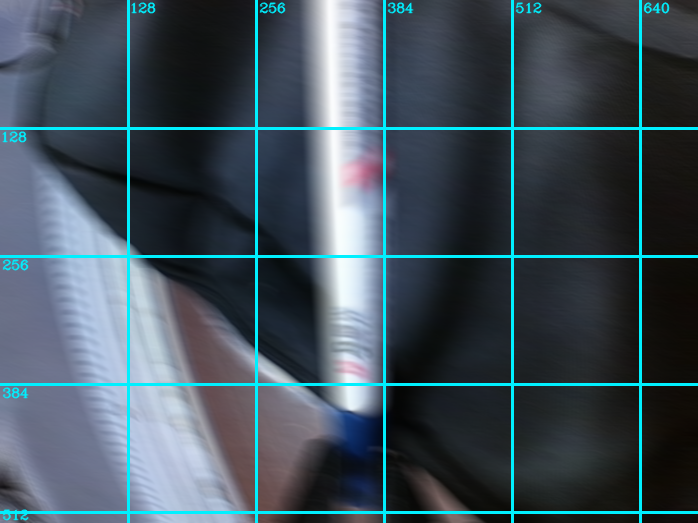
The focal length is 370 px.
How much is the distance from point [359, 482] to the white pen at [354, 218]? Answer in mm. 68
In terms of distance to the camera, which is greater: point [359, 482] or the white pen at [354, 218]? point [359, 482]
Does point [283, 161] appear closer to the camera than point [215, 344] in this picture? yes
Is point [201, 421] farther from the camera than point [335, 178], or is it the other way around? point [201, 421]
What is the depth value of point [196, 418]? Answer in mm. 229
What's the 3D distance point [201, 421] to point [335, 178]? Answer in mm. 241
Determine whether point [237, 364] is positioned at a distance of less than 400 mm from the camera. yes
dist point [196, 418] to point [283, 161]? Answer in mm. 202
